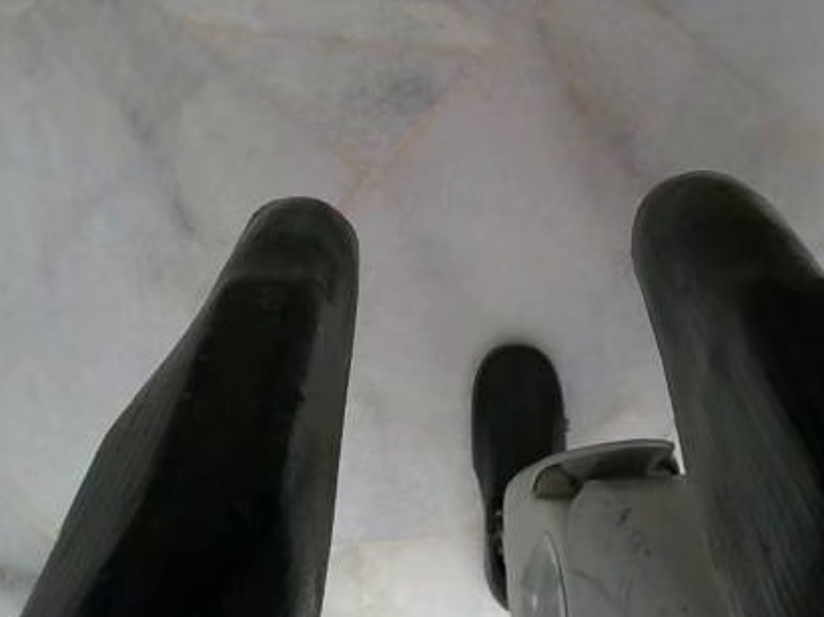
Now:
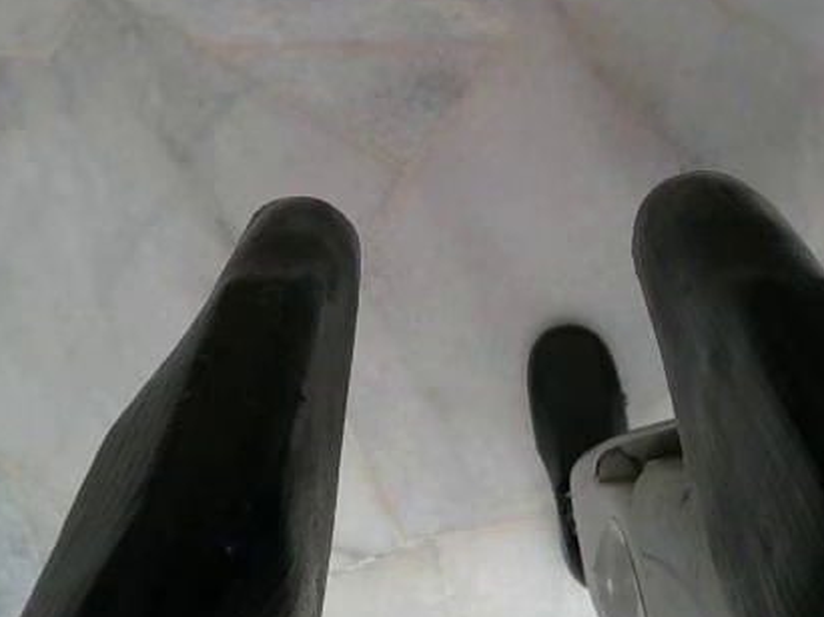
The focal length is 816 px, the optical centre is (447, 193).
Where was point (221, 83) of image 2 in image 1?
[193, 63]
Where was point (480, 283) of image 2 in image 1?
[432, 293]
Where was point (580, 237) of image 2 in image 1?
[537, 258]
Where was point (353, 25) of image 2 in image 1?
[335, 20]
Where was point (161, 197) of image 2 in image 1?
[118, 171]
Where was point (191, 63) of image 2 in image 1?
[165, 39]
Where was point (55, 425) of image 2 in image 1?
out of view
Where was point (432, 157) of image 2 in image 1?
[398, 162]
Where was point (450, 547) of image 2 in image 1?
[372, 556]
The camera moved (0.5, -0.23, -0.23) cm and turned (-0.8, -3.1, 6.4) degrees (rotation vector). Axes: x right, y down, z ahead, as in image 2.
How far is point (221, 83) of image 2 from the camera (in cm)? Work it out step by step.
Match in image 1: (193, 63)
Lens distortion: small
Without the rotation = (193, 63) rotated by (0.8, 3.1, -6.4) degrees = (227, 80)
Disparity in x = 227 - 221 = 6 px, too small to triangulate
Estimated depth ≈ 67.3 cm
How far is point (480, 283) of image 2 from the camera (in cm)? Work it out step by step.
Match in image 1: (432, 293)
Lens distortion: small
Without the rotation = (432, 293) rotated by (0.8, 3.1, -6.4) degrees = (487, 280)
Disparity in x = 487 - 480 = 7 px, too small to triangulate
Estimated depth ≈ 64.4 cm
